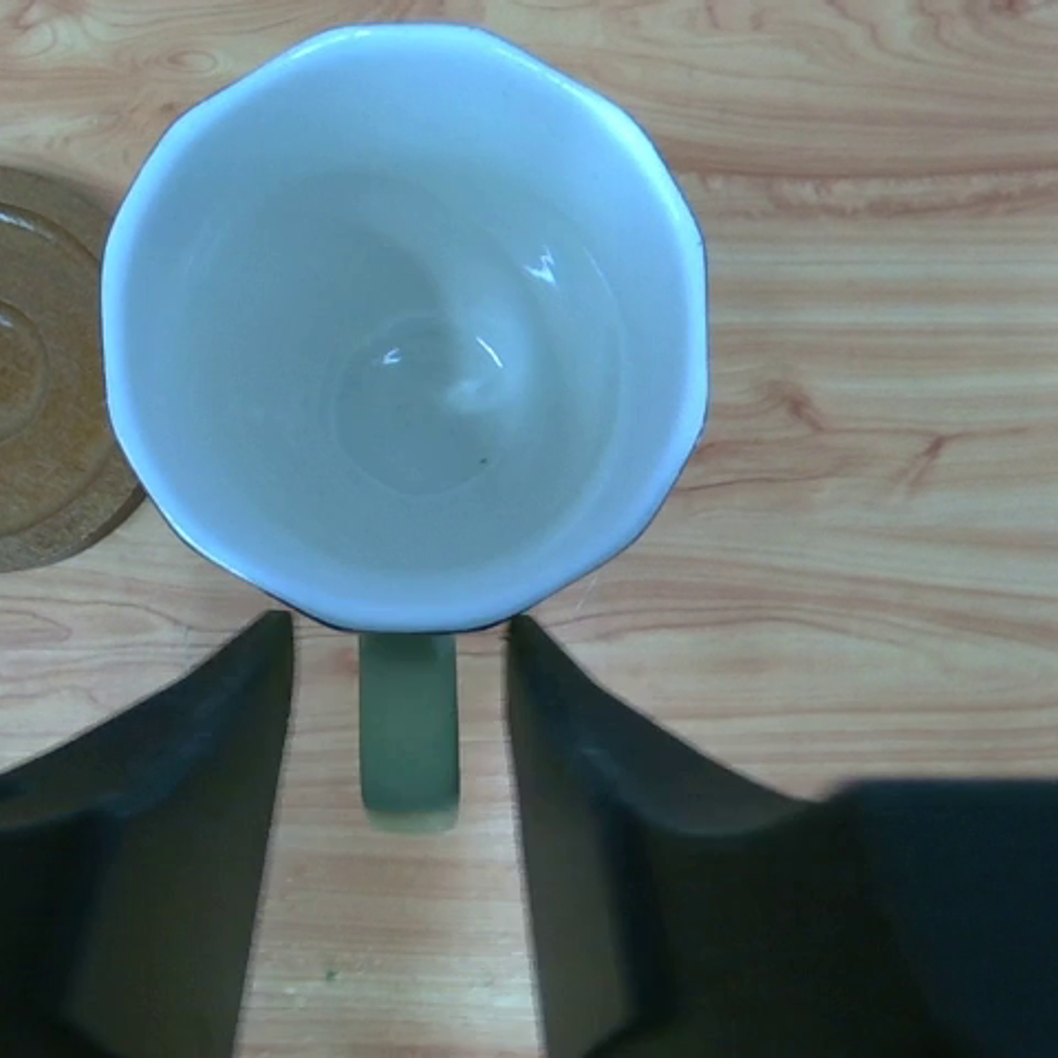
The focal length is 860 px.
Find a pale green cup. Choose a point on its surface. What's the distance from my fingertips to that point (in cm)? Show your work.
Where the fingertips would meet: pixel (397, 636), depth: about 14.9 cm
Pale green cup: pixel (404, 331), depth: about 12.8 cm
Ahead = object depth - fingertip depth = 12.8 - 14.9 = -2.1 cm
Right of the fingertips: about 0.2 cm
Down from the fingertips: about -4.8 cm
Distance = sqrt(ahead^2 + right^2 + down^2) = sqrt((-2.1)^2 + 0.2^2 + (-4.8)^2) = 5.2 cm
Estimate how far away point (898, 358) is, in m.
0.234
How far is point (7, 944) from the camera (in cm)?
5.5
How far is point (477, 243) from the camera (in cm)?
11.8
